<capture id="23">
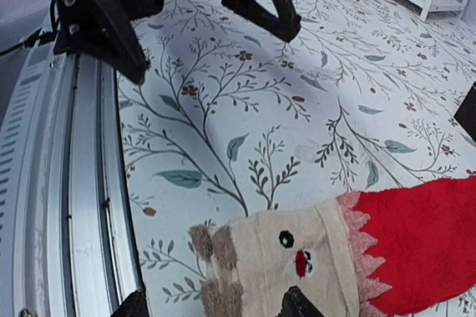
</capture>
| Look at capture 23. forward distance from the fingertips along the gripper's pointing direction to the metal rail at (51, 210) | 8.4 cm |
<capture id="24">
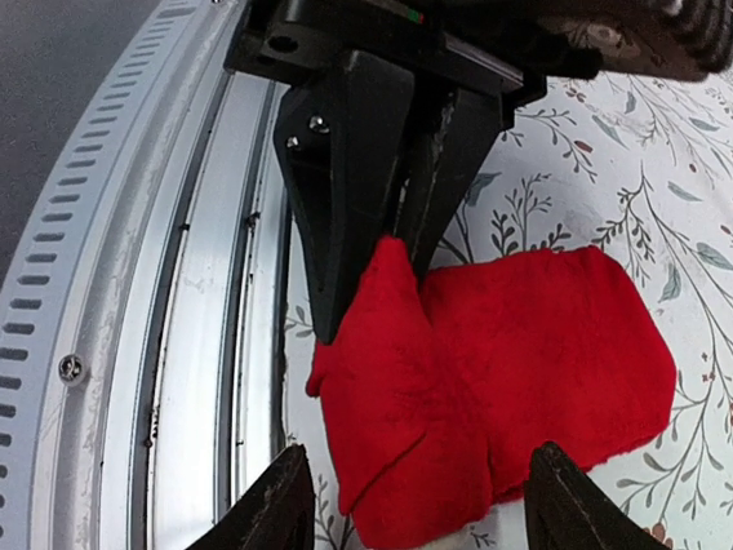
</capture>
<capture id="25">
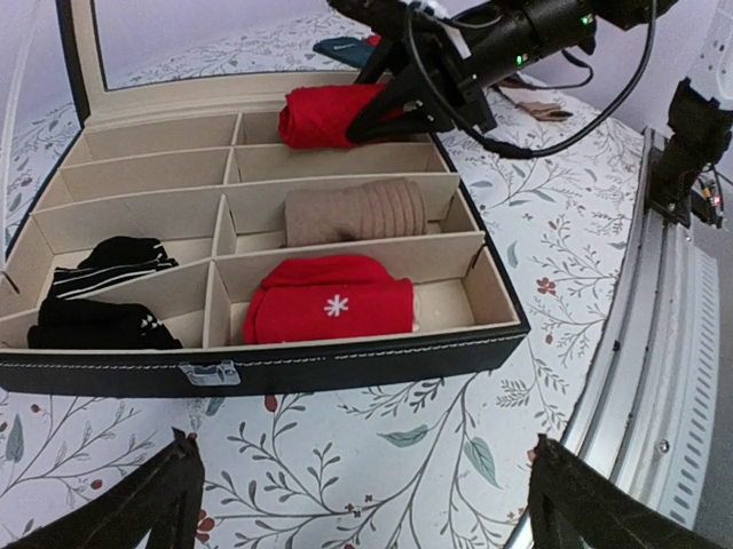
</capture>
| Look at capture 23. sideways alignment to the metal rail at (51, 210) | left 11.4 cm |
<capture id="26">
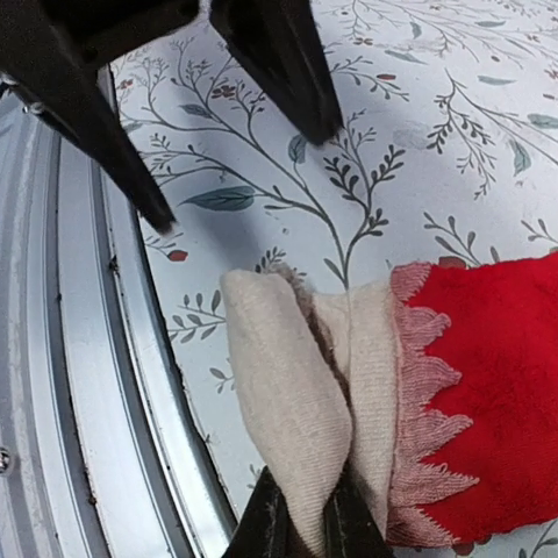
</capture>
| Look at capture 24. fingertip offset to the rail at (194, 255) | left 8.7 cm, up 1.5 cm, forward 7.7 cm |
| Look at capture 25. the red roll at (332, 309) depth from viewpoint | 19.6 cm |
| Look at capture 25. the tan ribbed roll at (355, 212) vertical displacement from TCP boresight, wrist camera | up 2.0 cm |
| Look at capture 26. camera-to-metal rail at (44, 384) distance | 12.5 cm |
